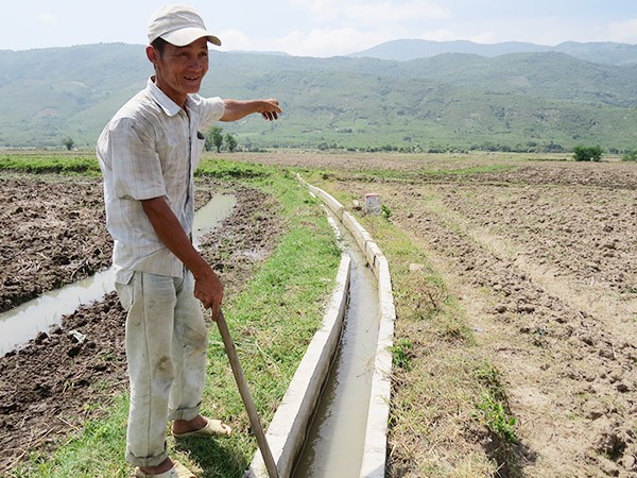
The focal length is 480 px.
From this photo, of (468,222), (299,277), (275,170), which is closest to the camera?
(299,277)

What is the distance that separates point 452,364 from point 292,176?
684 inches

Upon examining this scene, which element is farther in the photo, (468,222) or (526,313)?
(468,222)

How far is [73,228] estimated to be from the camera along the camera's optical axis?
1078 centimetres

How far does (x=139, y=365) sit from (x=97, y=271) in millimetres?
6420

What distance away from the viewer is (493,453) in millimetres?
3369

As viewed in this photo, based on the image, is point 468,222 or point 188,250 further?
point 468,222

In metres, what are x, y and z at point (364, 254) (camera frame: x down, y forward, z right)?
(0.29, 8.97, 0.86)

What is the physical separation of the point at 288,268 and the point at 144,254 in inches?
189

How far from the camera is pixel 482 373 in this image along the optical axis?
4.11 m

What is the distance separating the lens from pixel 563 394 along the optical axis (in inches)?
162

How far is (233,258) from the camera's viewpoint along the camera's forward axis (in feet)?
28.5

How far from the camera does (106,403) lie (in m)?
3.96

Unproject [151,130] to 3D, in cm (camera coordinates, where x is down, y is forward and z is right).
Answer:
(-52, 231, -80)

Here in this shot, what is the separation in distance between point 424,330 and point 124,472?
3.23 meters

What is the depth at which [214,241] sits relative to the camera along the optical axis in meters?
10.3

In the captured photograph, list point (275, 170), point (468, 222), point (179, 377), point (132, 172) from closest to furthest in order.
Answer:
1. point (132, 172)
2. point (179, 377)
3. point (468, 222)
4. point (275, 170)

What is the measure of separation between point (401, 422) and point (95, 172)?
2379 cm

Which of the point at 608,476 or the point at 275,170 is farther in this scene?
the point at 275,170

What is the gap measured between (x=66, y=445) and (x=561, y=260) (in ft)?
23.9

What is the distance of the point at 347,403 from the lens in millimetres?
4449

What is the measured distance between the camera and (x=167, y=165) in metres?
2.45

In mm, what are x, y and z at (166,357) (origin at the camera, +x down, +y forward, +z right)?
(649, 2648, -835)
